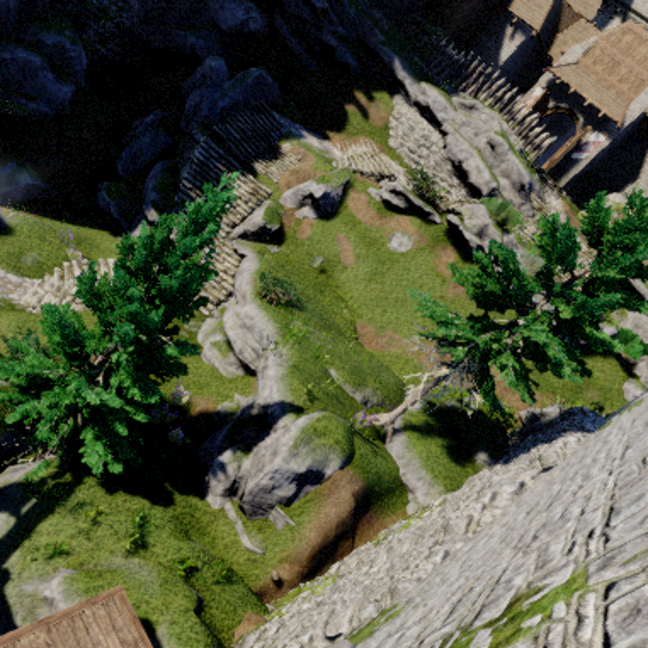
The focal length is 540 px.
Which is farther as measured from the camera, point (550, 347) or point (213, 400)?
point (213, 400)

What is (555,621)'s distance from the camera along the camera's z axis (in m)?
2.64

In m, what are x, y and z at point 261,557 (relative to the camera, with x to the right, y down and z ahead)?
(-1.54, 5.64, 12.61)

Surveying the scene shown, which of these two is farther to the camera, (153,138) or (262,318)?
(153,138)

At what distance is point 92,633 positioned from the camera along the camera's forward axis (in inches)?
319

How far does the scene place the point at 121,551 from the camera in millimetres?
11128

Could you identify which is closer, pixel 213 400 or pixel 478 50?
pixel 213 400

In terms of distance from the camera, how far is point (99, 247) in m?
22.3

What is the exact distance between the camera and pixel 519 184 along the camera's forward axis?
105ft

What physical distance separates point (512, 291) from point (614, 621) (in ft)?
42.4

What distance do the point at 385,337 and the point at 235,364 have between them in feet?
25.6

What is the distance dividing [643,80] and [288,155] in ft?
75.3

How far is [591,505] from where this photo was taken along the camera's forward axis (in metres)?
5.01

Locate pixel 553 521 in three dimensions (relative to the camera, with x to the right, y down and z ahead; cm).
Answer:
(226, 199, 556)

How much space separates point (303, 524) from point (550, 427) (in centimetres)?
986

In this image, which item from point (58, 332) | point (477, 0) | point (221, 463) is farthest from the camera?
point (477, 0)

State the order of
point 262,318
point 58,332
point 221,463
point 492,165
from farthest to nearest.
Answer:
point 492,165 > point 262,318 > point 221,463 > point 58,332

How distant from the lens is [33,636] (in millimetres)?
7441

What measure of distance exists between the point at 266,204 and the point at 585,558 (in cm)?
2334

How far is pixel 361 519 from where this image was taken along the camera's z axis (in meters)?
13.4

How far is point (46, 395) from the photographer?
11.6 metres

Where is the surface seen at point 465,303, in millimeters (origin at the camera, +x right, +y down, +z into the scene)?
(6124, -790, 25158)

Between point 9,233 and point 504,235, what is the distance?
21.1 meters
